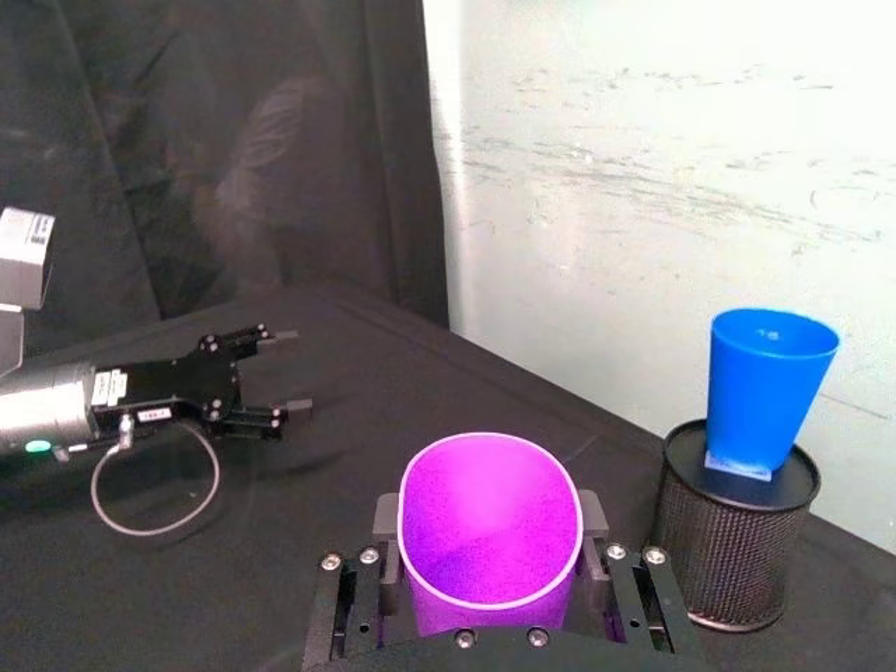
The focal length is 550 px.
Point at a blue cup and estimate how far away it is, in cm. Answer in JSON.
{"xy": [770, 356], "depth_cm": 27.6}
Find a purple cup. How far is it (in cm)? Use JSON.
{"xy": [490, 510], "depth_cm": 17.1}
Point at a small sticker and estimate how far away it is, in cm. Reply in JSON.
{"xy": [157, 413], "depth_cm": 39.6}
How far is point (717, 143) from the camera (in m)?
0.632
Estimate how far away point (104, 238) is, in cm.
71.9
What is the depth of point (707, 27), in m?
0.601
